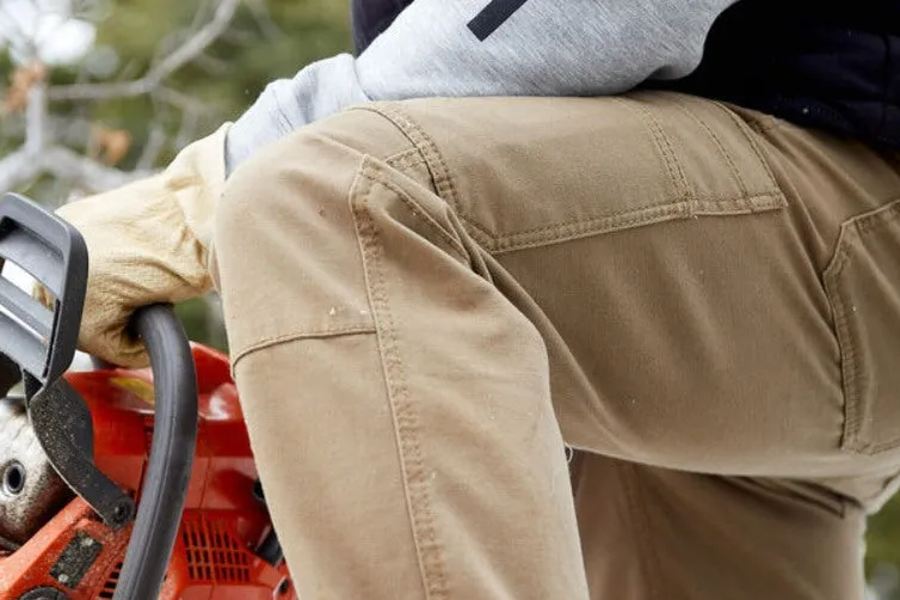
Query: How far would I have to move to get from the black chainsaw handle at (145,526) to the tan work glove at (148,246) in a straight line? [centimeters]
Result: 14.4
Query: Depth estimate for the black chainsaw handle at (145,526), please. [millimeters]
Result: 1070
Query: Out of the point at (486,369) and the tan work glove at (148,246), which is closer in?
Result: point at (486,369)
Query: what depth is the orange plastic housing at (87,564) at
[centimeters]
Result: 117.3
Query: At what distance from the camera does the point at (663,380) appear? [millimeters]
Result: 973
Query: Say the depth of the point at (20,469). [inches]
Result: 46.3
